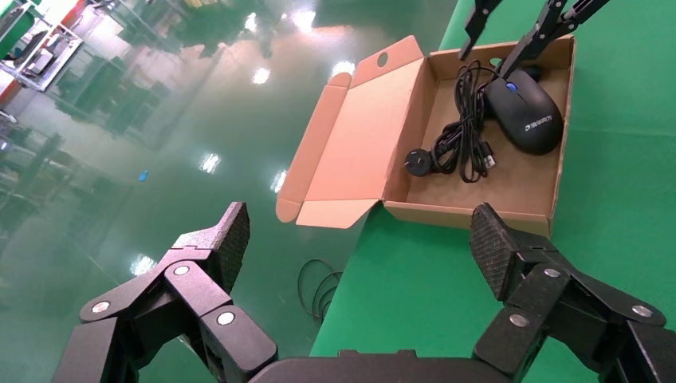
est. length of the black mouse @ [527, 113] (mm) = 99
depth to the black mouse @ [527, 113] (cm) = 38.5
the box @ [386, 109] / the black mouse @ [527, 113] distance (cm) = 19.8
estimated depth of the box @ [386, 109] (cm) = 52.1
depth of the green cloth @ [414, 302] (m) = 0.411
